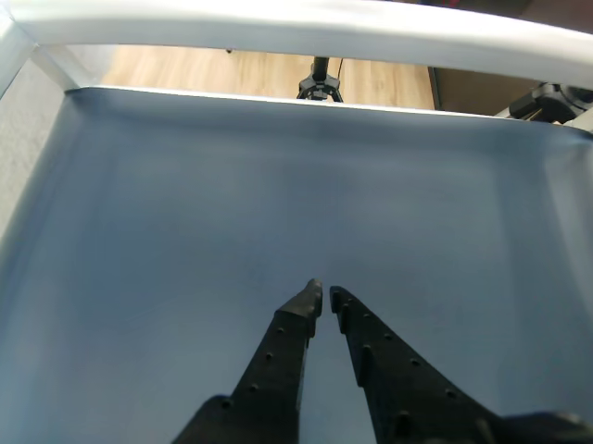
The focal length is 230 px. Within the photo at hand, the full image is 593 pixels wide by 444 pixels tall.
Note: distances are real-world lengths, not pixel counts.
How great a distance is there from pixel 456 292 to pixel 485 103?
1061 mm

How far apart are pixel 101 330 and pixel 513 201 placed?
1.315 feet

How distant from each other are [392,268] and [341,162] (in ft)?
0.383

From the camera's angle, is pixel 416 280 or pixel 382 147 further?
pixel 382 147

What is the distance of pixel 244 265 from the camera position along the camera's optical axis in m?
0.207

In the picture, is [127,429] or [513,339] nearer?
[127,429]

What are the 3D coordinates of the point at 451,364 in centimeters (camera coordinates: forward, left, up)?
(18.5, -13.2, -11.7)

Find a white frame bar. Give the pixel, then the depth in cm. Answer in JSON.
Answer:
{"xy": [278, 32], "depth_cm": 18.2}

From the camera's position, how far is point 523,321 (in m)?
0.195

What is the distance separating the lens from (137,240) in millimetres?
212

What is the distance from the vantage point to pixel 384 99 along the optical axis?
1.162 meters

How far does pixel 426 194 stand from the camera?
22.9 cm

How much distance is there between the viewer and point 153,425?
0.170 m

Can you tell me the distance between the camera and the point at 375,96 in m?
1.167

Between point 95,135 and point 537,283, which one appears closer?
point 537,283

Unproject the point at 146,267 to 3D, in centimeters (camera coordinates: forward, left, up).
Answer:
(20.5, 12.9, -4.1)

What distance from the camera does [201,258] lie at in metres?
0.208

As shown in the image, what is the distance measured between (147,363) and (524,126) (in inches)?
17.53
